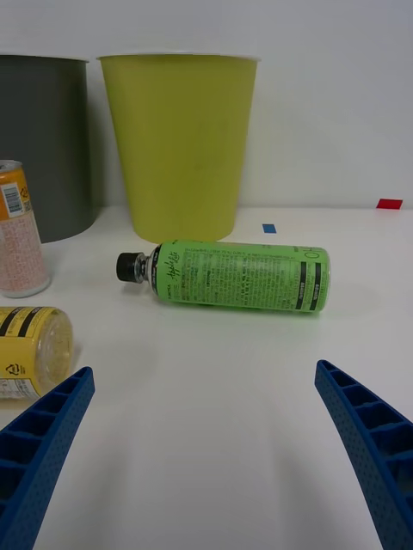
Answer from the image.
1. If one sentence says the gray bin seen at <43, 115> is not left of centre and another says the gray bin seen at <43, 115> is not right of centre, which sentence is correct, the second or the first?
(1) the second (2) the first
(1) the second
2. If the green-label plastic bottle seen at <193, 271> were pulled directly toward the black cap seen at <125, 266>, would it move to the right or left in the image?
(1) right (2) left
(2) left
